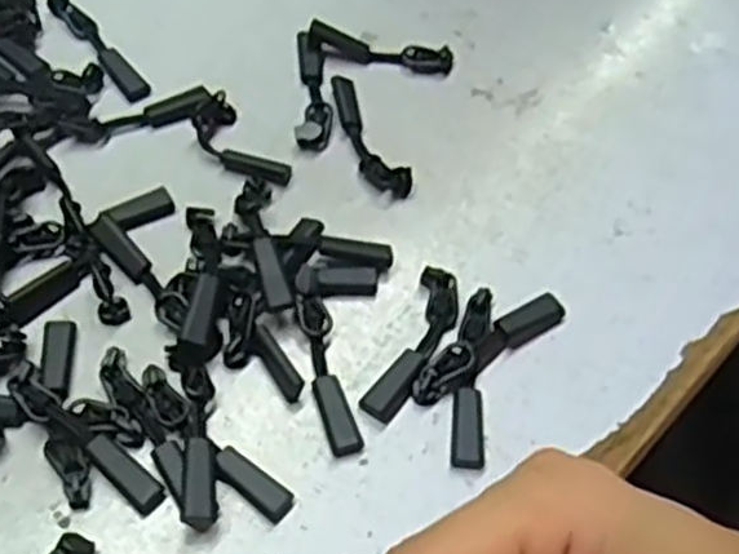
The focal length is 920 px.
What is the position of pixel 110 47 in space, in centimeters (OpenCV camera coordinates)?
(-9.5, -8.4, 33.6)

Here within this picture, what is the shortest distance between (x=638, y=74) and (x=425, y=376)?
0.163 metres

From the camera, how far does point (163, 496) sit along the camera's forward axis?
0.798ft

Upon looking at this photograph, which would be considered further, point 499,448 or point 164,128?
point 164,128

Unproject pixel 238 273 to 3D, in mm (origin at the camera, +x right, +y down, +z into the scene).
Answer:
(-41, -1, 285)

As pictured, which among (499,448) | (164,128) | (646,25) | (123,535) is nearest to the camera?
(123,535)

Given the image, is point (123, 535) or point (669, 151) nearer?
point (123, 535)

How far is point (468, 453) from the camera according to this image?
259 millimetres

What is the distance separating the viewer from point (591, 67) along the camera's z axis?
360 millimetres

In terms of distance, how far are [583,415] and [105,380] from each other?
140 millimetres

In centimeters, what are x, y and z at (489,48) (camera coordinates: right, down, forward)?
(4.5, -8.7, 35.9)

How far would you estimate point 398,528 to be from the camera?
0.247 meters

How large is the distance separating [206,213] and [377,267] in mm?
59

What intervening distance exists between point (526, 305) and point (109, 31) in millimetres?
185

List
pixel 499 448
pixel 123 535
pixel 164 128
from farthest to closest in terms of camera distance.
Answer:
pixel 164 128
pixel 499 448
pixel 123 535

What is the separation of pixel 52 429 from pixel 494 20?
9.06 inches

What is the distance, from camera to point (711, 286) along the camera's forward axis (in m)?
0.307

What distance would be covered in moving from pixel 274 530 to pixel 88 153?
148mm

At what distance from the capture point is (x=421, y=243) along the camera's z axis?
0.303 m

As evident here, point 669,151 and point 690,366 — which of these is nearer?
point 690,366

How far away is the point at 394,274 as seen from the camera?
29.6 cm

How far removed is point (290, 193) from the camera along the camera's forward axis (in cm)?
31.0

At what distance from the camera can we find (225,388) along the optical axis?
0.267 m
